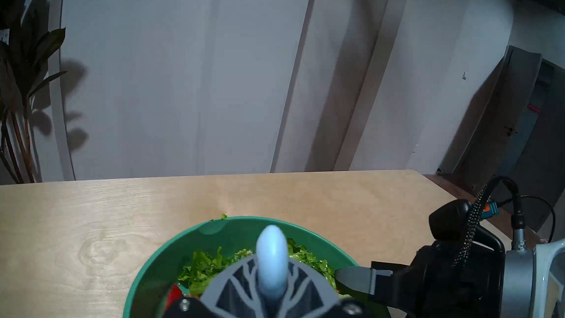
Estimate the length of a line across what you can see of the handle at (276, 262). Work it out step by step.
Real size ≈ 1.3 cm
Endpoints: (257, 264), (288, 261)
Size in the image = sqrt((288 - 257)^2 + (264 - 261)^2) = 31 px
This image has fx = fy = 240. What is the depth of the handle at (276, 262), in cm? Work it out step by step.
Depth = focal length * real size / size in the image = 240 * 1.3 / 31 = 10.1 cm
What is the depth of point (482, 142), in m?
3.166
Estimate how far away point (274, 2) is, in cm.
117.9
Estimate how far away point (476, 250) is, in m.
0.161
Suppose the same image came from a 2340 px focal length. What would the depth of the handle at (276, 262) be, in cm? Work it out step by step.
Depth = focal length * real size / size in the image = 2340 * 1.3 / 31 = 98.1 cm
